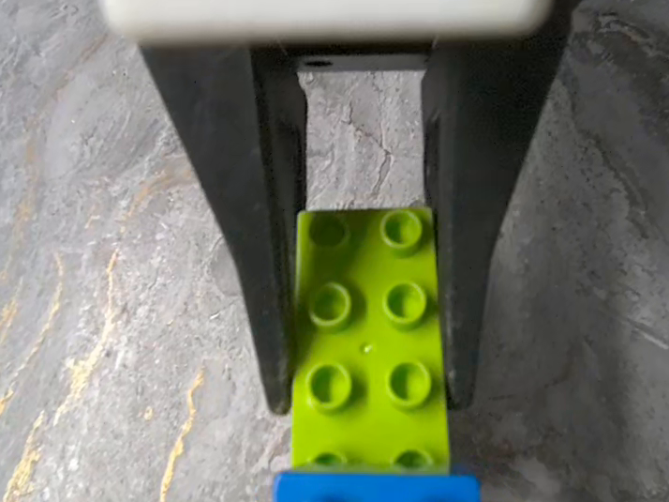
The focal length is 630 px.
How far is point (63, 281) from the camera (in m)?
0.26
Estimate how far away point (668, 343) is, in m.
0.24
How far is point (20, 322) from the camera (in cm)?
25.0
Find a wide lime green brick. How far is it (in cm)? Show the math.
Position in the image: (367, 406)
Endpoints: (298, 340), (439, 340)
Size in the image = 439 - 298 = 141 px
True size: about 3.0 cm
Depth = focal length * true size / size in the image = 630 * 3.0 / 141 = 13.4 cm
